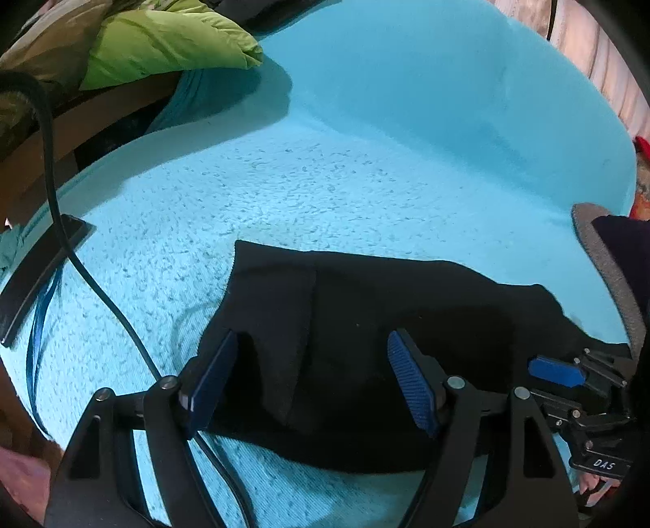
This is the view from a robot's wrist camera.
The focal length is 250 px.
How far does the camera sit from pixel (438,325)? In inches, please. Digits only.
5.8

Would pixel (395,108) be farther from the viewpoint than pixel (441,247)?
yes

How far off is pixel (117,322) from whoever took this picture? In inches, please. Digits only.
5.5

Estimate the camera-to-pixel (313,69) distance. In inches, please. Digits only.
17.8

